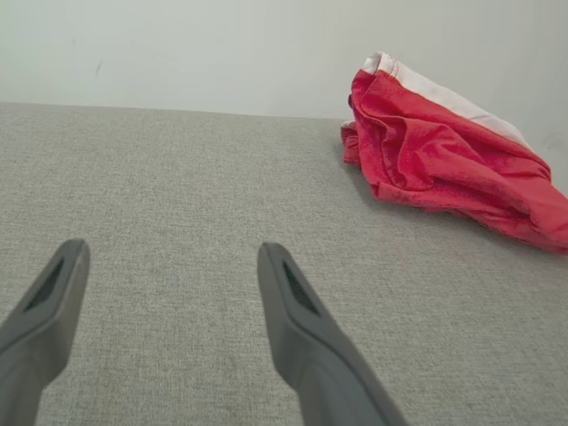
> Which one is farther, camera-wise: point [500, 329] or point [320, 414]? Tell me briefly.
That would be point [500, 329].
> Estimate the real-world distance between point [523, 118] and point [80, 397]. Answer in m. Tell me briefly.
~0.785 metres
> Camera-to-point [439, 420] range? Answer in m. Tell me briefly.
It's 0.202 metres away.
> Which is at a greater distance from the camera, point [523, 118] or point [211, 389]? Tell me briefly.
Point [523, 118], it's more distant.
